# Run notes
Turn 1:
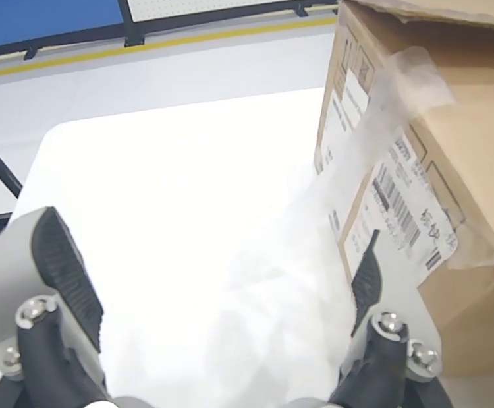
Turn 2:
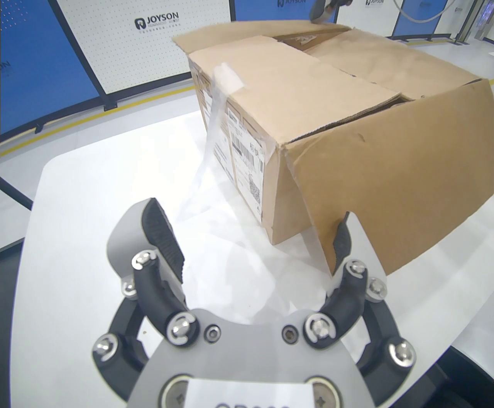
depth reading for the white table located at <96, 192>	319 mm
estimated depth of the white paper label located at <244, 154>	195 mm
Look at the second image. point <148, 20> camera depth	1581 mm
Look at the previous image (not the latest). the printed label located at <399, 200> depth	175 mm
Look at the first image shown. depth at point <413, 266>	162 mm
